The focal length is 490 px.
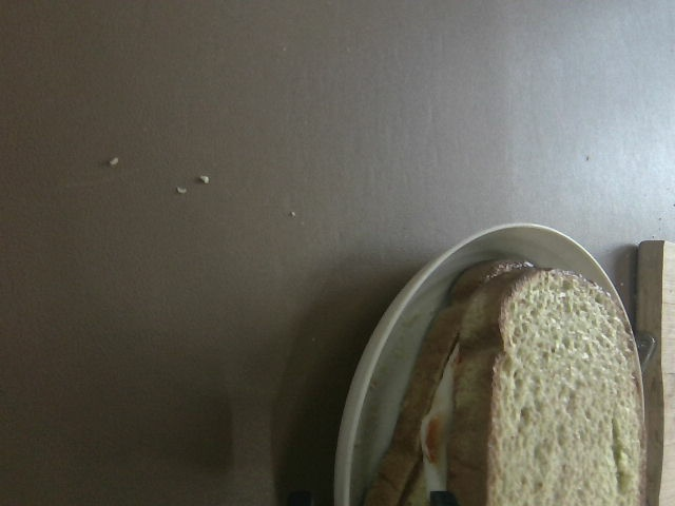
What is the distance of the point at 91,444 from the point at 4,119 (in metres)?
0.10

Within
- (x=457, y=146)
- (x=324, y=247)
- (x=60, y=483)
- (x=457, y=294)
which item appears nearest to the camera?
(x=60, y=483)

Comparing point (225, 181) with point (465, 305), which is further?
point (465, 305)

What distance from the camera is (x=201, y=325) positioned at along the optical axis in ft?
0.54

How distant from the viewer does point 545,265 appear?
24.4 cm

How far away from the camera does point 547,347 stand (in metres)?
0.18

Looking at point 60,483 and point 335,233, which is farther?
point 335,233

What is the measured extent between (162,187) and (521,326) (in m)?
0.13

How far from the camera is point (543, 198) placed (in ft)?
0.89

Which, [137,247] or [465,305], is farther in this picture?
[465,305]

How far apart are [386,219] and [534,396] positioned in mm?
89

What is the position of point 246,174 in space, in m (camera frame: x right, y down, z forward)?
(-0.033, -0.029, 0.175)

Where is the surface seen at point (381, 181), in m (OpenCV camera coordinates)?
(0.018, -0.032, 0.209)

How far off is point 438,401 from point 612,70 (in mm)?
262

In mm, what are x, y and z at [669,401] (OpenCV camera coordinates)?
(212, 93, 312)

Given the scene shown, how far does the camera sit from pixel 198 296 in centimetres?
16.4

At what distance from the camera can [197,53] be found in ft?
0.55

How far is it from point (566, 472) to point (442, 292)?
83mm

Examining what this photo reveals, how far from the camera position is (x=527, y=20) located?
0.27 m

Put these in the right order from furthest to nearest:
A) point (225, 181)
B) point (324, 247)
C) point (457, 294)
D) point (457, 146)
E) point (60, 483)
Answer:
point (457, 146) > point (457, 294) > point (324, 247) > point (225, 181) > point (60, 483)

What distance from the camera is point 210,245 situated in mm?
166

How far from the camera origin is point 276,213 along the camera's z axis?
0.593ft

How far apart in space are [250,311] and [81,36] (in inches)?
3.97
